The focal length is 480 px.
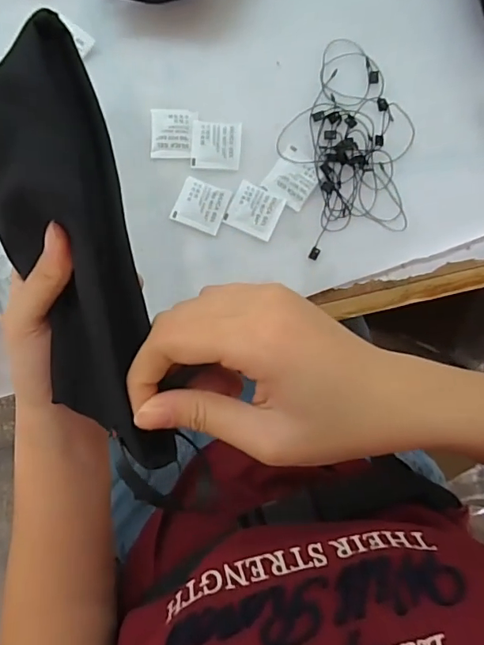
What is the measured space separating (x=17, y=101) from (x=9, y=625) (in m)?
0.31

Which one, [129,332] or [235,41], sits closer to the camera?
[129,332]

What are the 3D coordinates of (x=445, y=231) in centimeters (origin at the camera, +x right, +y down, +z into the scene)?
(17.1, -8.0, 41.8)

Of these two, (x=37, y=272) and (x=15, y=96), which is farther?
(x=37, y=272)

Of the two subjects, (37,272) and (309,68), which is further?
(309,68)

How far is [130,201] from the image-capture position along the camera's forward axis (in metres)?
0.39

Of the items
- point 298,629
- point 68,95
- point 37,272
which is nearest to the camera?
point 68,95

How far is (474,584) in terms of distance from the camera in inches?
9.99

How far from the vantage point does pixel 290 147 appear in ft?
1.30

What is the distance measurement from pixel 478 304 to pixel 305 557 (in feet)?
1.51

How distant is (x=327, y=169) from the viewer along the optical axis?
0.40 m

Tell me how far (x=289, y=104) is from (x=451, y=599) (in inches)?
13.87

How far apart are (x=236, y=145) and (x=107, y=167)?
224mm

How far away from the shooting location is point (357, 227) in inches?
16.10

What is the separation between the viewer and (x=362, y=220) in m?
0.41

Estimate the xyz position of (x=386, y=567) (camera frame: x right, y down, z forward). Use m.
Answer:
(0.073, 0.124, 0.266)

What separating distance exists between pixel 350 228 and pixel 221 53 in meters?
0.18

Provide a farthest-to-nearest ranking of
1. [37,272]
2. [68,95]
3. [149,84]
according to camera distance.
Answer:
[149,84]
[37,272]
[68,95]

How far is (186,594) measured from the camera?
283mm

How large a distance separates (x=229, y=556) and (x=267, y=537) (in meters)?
0.03

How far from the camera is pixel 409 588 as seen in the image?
0.825ft

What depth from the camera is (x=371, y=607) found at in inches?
9.70

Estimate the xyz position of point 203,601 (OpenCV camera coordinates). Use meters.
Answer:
(-0.022, 0.148, 0.271)
